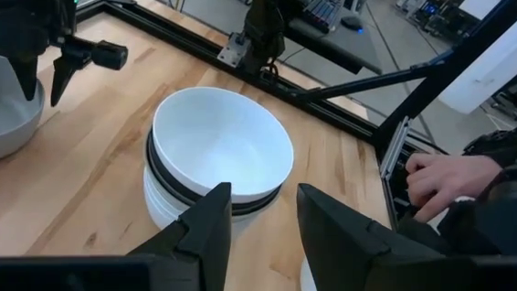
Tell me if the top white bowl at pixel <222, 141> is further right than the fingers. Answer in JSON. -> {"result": false}
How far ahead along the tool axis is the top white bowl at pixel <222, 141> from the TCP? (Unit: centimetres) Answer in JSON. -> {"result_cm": 26.7}
